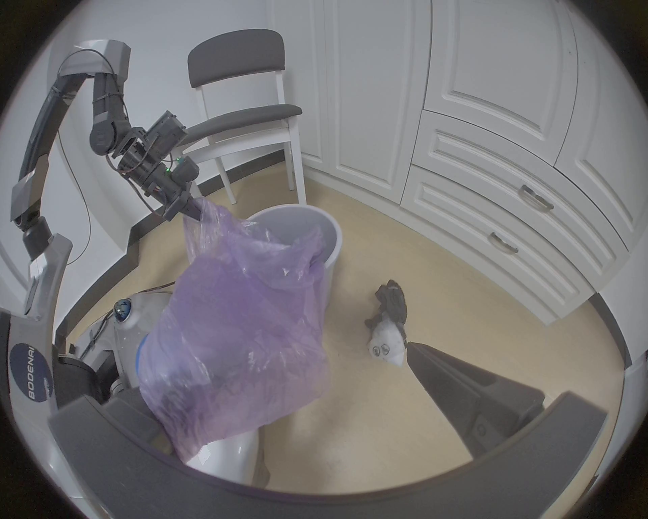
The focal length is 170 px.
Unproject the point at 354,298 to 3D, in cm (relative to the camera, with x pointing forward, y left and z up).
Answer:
(50.3, -9.1, -11.1)

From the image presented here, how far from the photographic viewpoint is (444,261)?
1.875ft

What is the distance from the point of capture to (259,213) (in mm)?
384

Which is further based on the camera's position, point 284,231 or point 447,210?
point 447,210

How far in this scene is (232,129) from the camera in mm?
340

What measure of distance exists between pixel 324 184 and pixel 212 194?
728 mm

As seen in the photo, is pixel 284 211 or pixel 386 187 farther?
pixel 386 187

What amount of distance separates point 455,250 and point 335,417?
0.67 metres

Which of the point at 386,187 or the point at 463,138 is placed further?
the point at 386,187

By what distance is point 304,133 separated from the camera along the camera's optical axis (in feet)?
2.55

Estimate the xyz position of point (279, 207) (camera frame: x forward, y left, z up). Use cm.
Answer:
(39.6, 10.4, 12.5)

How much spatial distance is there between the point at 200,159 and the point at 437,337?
81.7 cm

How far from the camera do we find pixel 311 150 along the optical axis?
83.0cm

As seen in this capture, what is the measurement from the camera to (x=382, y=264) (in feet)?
1.90

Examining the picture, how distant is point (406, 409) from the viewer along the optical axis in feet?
0.99

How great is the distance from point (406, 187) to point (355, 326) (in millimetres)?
518

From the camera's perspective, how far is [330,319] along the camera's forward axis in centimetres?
46.3

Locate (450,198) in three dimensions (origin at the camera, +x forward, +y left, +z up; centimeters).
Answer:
(48.3, -42.2, 20.5)

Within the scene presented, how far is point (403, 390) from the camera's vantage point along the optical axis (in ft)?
1.09

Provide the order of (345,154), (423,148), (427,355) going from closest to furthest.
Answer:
(427,355) → (423,148) → (345,154)

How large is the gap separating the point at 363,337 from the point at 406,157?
0.59 m

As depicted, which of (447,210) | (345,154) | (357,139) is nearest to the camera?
(447,210)

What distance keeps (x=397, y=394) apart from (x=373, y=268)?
1.235 feet
